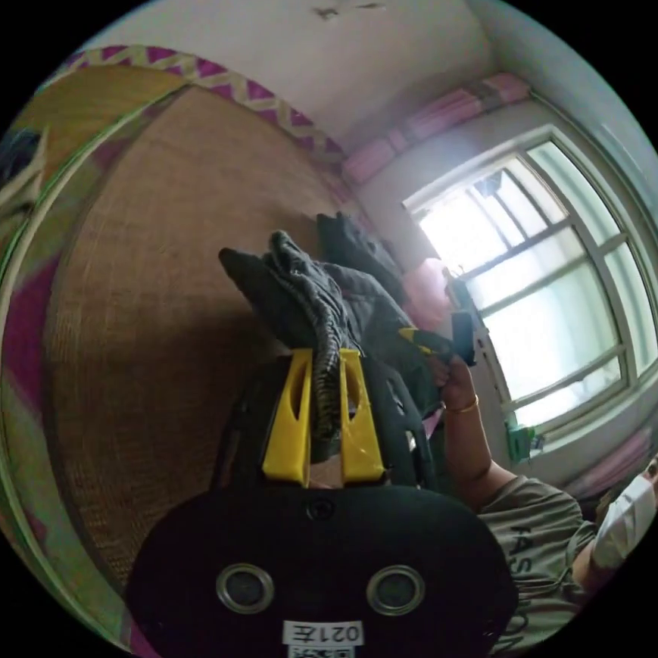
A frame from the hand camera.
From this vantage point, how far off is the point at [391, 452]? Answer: approx. 2.5 inches
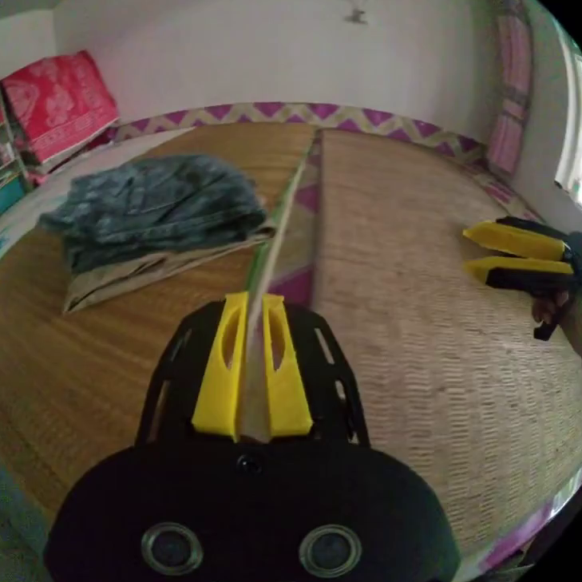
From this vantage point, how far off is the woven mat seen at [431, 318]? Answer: approx. 14.0 inches
